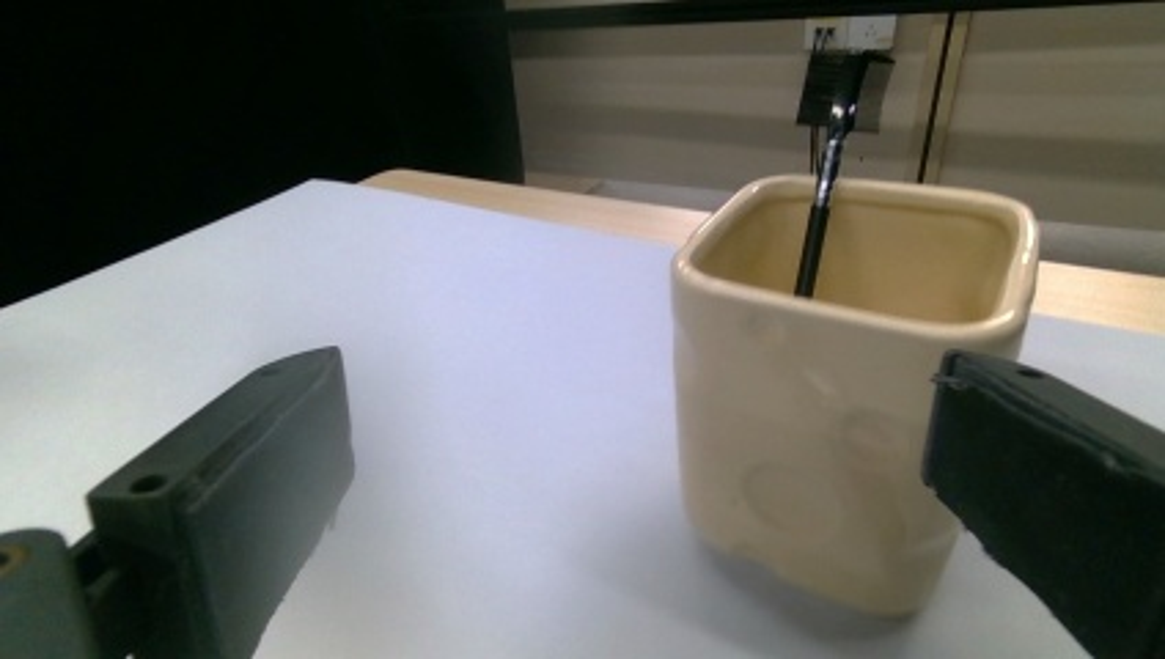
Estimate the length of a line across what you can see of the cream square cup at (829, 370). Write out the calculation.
Real size ≈ 12.7 cm
Opposite edges: (779, 575), (877, 181)
Size in the image = sqrt((877 - 779)^2 + (575 - 181)^2) = 406 px
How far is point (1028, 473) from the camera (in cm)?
6.4
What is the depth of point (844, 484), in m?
0.152
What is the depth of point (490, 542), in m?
0.224
